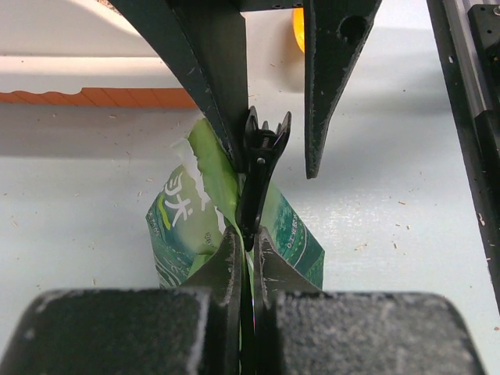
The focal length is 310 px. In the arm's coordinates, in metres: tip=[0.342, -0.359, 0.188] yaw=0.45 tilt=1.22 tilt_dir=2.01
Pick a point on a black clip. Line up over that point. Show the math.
Black clip: pixel (264, 144)
Going straight down, the gripper lands at: (248, 226)
Offset right in the image ≈ 0.009 m
Offset up in the image ≈ 0.044 m
Image right, in the arm's axes = (cos(yaw), sin(yaw)) = (cos(0.45), sin(0.45)) = (0.900, 0.435)
Image up, in the arm's axes = (-sin(yaw), cos(yaw)) = (-0.435, 0.900)
Move = offset right · image right + offset up · image up = 0.009 · (0.900, 0.435) + 0.044 · (-0.435, 0.900) = (-0.011, 0.044) m
New position = tip + move = (0.342, -0.359) + (-0.011, 0.044) = (0.331, -0.315) m
Distance to move = √((-0.011)² + 0.044²) = 0.045 m
Lined up before moving (within 0.02 m)? 0.045 ≥ 0.02, so no
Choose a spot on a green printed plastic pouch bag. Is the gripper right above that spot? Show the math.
Green printed plastic pouch bag: pixel (190, 214)
Going straight down, the gripper lands at: (248, 226)
Offset right in the image ≈ -0.039 m
Offset up in the image ≈ 0.019 m
Image right, in the arm's axes = (cos(yaw), sin(yaw)) = (cos(0.45), sin(0.45)) = (0.900, 0.435)
Image up, in the arm's axes = (-sin(yaw), cos(yaw)) = (-0.435, 0.900)
Move = offset right · image right + offset up · image up = -0.039 · (0.900, 0.435) + 0.019 · (-0.435, 0.900) = (-0.043, 0.000) m
New position = tip + move = (0.342, -0.359) + (-0.043, 0.000) = (0.299, -0.359) m
Distance to move = √((-0.043)² + 0.000²) = 0.043 m
Lined up (within 0.02 m)? 0.043 ≥ 0.02, so no
